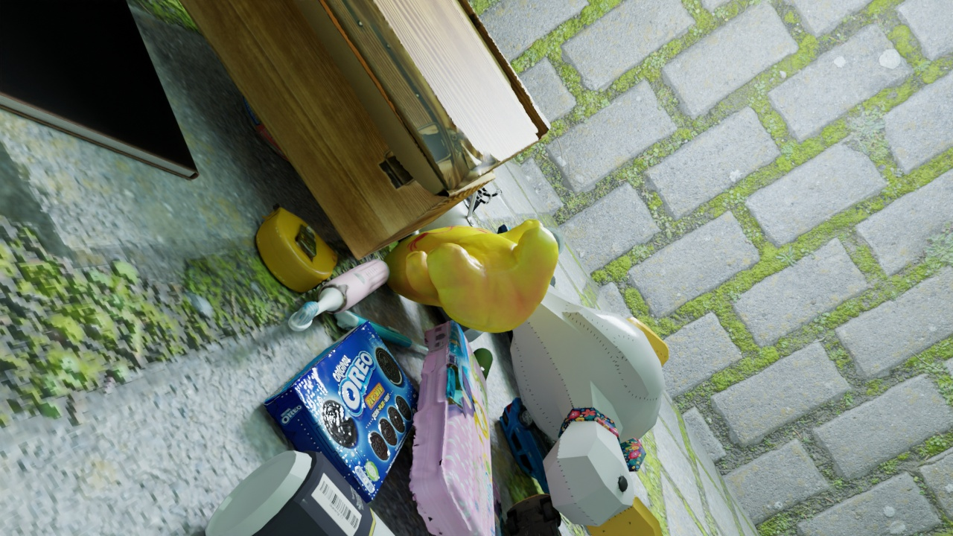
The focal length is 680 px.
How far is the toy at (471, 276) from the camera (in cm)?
63.1
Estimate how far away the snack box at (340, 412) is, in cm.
46.1
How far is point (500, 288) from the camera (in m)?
0.789
